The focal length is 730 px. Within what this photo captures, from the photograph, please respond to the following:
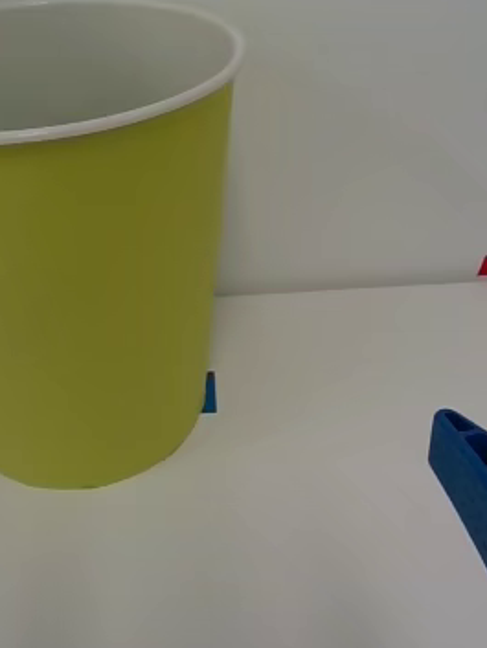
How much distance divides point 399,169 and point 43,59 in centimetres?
25.8

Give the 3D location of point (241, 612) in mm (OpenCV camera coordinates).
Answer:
(-2, 136, 363)

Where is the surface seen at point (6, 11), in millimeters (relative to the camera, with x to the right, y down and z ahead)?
(-141, -186, 400)

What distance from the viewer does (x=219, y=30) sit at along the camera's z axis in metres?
0.370

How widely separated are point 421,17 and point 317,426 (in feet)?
0.863

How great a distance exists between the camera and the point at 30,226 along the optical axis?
284 mm

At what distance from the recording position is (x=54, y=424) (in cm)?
37.5

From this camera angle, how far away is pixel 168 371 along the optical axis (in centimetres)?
38.7

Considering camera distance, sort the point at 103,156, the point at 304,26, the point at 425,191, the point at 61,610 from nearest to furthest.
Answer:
1. the point at 103,156
2. the point at 61,610
3. the point at 304,26
4. the point at 425,191

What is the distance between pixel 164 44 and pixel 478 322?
0.987 feet

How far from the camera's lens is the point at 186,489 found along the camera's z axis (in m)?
0.419

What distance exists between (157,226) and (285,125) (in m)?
0.207

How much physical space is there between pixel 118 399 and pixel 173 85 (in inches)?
7.21

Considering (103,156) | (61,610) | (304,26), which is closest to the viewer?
(103,156)

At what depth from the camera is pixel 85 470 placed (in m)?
0.405

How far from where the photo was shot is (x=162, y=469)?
42.9 cm

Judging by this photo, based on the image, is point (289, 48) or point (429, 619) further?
point (289, 48)

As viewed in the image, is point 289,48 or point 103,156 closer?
point 103,156

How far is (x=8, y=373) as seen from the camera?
34.8cm

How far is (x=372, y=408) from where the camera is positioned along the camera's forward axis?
1.549 feet

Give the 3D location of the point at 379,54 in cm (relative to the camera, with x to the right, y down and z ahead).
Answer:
(8.8, -17.4, 46.0)

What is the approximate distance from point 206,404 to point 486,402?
17.5 centimetres

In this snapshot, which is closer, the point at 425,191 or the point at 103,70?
the point at 103,70
